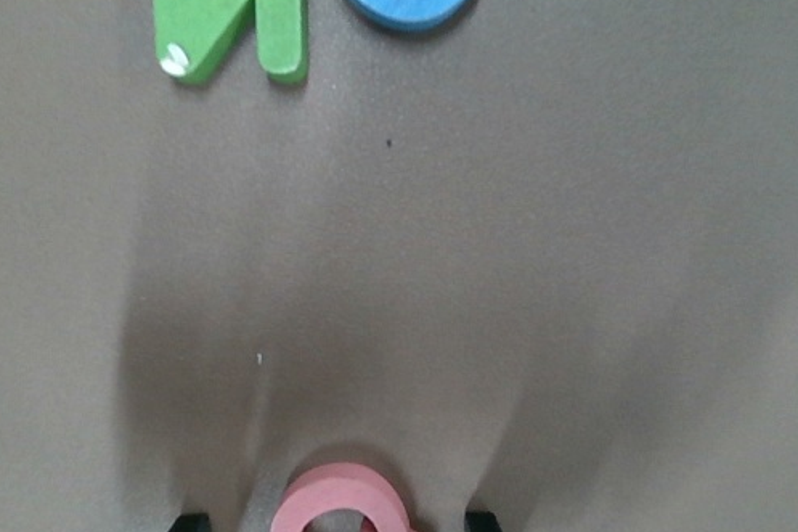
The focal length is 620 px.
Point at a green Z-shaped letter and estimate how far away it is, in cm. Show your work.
Location: (201, 13)
Opposite edges: (154, 4), (305, 4)
Apparent span = 305 - 154 = 151 px
Real span ~ 3.0 cm
Depth = focal length * real span / apparent span = 620 * 3.0 / 151 = 12.3 cm
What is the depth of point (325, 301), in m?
0.140
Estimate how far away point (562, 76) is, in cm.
13.0
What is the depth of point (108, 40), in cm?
13.1
